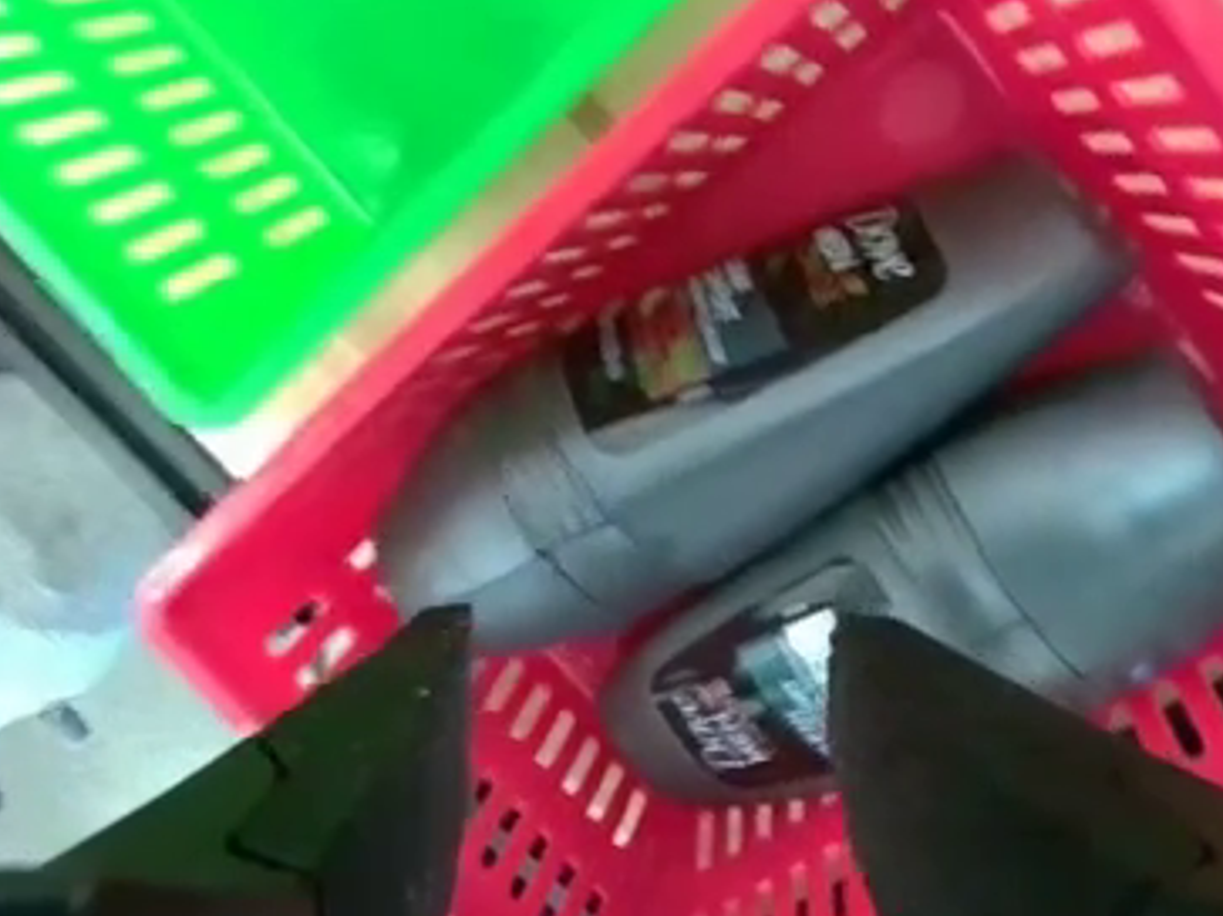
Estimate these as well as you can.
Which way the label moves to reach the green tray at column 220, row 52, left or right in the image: left.
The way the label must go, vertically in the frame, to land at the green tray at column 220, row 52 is up.
